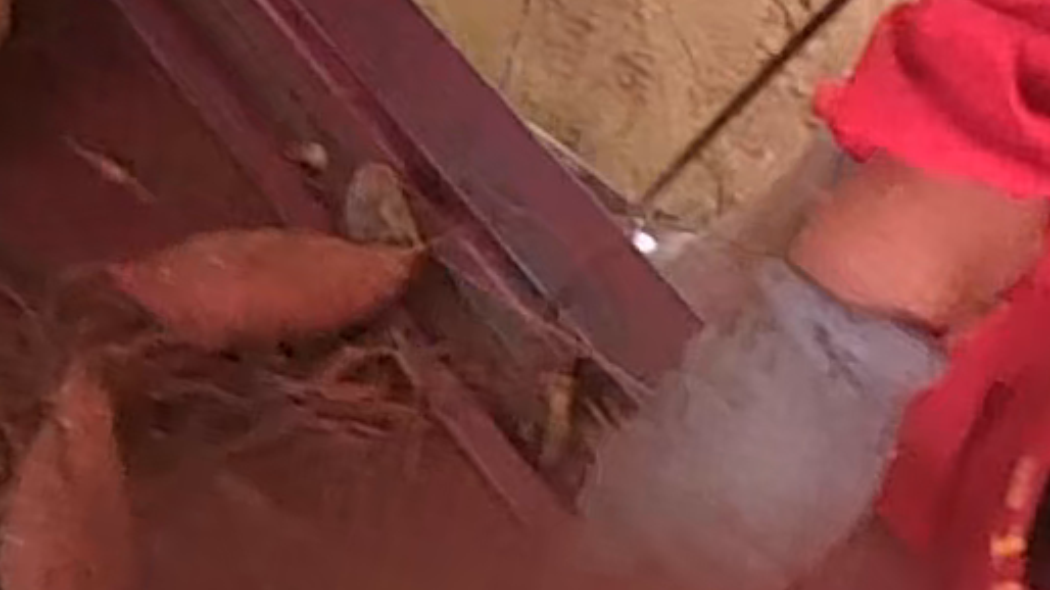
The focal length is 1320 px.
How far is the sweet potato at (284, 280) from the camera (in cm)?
56.5
